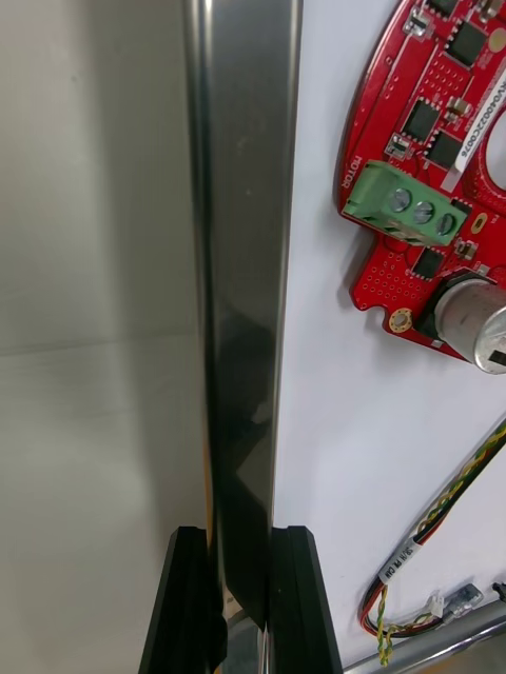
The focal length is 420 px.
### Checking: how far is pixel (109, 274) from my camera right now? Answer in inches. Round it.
4

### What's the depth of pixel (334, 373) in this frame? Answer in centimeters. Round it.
14

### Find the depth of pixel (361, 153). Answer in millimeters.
99

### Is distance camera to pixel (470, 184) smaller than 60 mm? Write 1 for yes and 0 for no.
0

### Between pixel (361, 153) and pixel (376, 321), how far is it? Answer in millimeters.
53

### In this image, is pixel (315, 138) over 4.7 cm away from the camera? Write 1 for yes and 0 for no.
1

